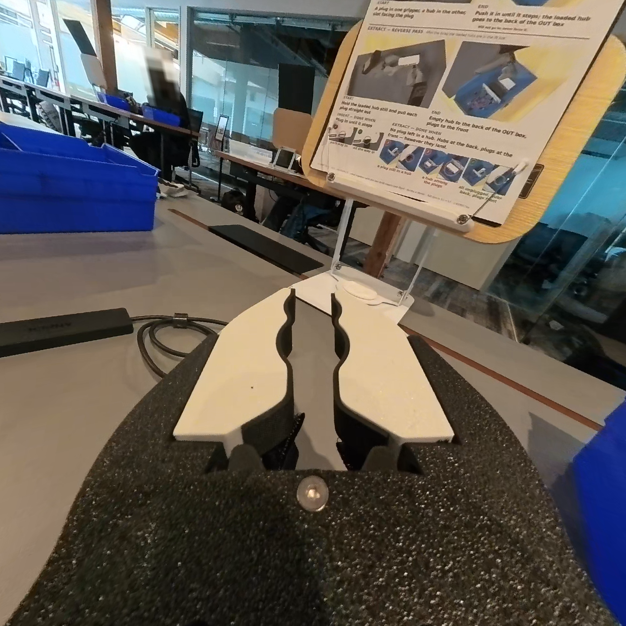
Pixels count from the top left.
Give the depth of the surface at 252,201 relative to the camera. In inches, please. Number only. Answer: 98.0
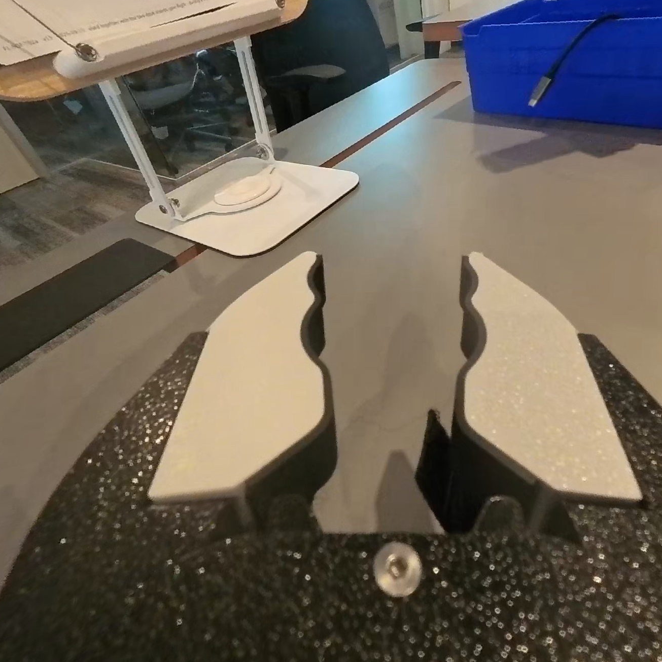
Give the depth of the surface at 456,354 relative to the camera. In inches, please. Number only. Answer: 9.2
